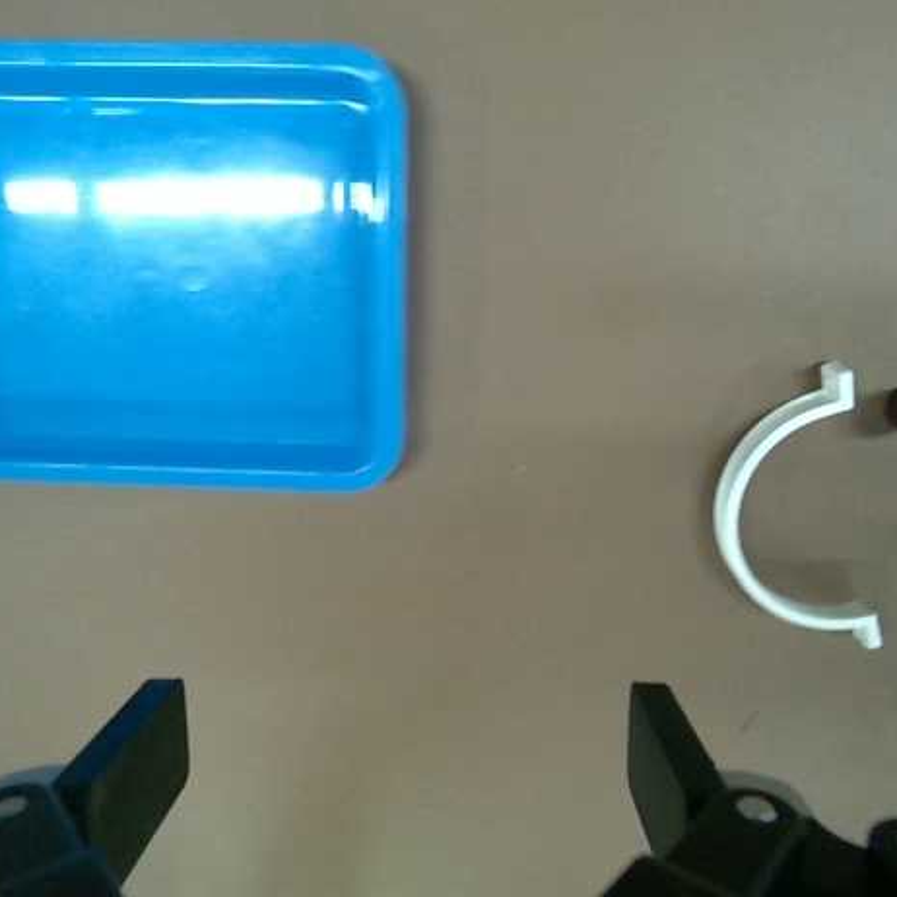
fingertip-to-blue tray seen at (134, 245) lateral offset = Left by 7.6 inches.
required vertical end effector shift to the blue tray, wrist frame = Up by 6.2 inches.
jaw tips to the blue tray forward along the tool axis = 12.7 inches.
